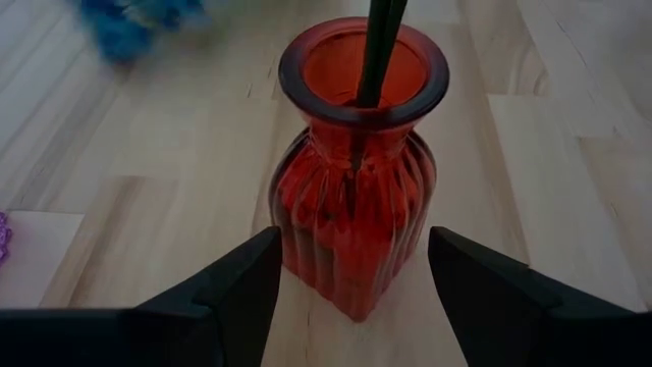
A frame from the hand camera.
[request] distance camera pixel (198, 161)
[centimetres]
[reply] 19.6
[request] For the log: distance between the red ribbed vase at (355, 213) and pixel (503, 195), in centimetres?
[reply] 12.4
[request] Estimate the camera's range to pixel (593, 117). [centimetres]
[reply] 21.4
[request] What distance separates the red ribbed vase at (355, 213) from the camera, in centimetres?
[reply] 9.8
